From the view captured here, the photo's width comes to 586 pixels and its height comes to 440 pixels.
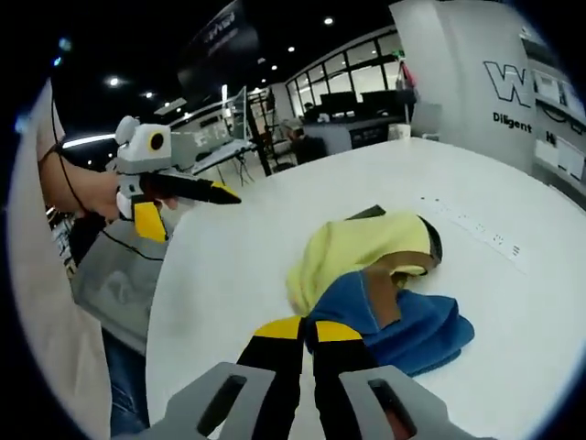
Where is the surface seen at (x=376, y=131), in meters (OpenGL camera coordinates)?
(0.875, 1.185, -2.017)

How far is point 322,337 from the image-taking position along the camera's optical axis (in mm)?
83

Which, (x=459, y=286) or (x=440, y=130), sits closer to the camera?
(x=459, y=286)

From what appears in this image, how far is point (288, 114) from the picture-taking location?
205.03 inches

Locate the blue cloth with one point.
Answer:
(411, 324)

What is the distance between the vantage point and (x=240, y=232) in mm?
407

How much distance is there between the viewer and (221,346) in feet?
0.627

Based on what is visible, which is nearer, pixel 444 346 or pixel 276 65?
pixel 444 346

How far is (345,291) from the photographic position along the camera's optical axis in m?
0.131

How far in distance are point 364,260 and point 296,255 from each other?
14.2 cm

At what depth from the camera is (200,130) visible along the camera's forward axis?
4.592 m

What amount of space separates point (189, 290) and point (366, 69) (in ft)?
14.459

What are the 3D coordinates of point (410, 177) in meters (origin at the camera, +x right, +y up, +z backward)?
(0.284, 0.139, -0.450)

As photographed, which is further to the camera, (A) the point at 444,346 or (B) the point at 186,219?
(B) the point at 186,219

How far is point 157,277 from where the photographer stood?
13.55 inches

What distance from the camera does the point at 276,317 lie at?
8.59 inches

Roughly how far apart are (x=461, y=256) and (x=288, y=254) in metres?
0.273

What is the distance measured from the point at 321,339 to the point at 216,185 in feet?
0.797
